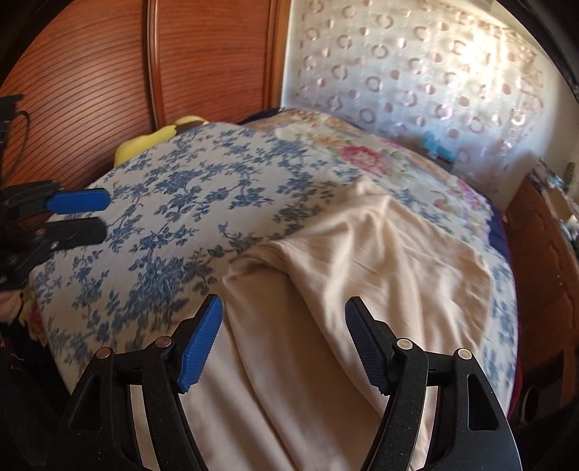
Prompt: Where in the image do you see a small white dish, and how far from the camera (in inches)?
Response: Not in this picture

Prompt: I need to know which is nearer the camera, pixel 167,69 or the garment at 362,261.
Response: garment at 362,261

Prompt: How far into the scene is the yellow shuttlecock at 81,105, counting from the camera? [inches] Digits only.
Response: Not in view

